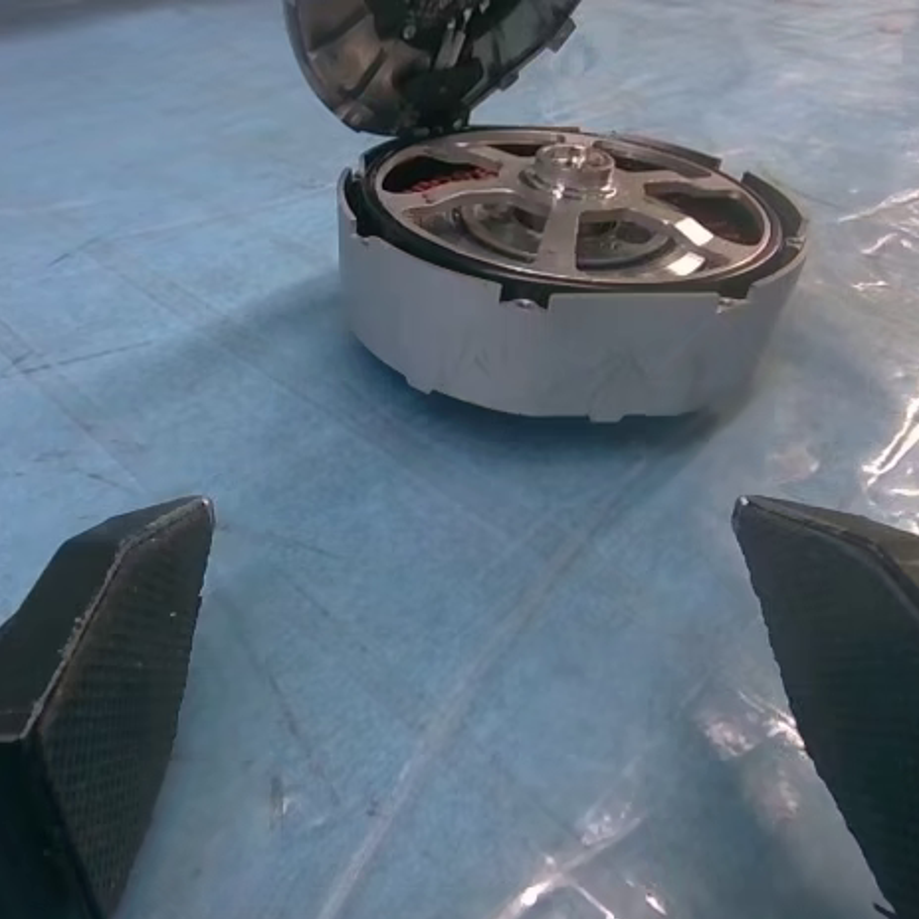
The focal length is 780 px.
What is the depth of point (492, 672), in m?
0.108
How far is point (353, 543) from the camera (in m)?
0.126
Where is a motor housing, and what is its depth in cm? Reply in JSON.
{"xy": [563, 325], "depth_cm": 12.4}
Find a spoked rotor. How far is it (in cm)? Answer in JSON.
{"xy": [583, 197], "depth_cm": 14.5}
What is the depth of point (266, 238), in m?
0.215
